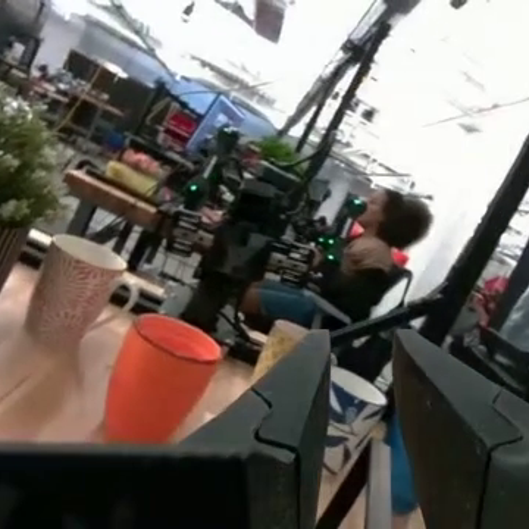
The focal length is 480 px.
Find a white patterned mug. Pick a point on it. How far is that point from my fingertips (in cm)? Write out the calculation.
Where the fingertips would meet: pixel (367, 351), depth ≈ 11.0 cm
White patterned mug: pixel (83, 269), depth ≈ 51.6 cm
Forward = object depth - fingertip depth = 51.6 - 11.0 = 40.6 cm
Right of the fingertips ≈ -27.2 cm
Down from the fingertips ≈ -1.8 cm
Distance = √(forward² + right² + down²) = √(40.6² + (-27.2)² + (-1.8)²) = 48.9 cm
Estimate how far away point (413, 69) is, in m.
4.392
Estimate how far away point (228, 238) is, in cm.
58.2
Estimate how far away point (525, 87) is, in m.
3.797
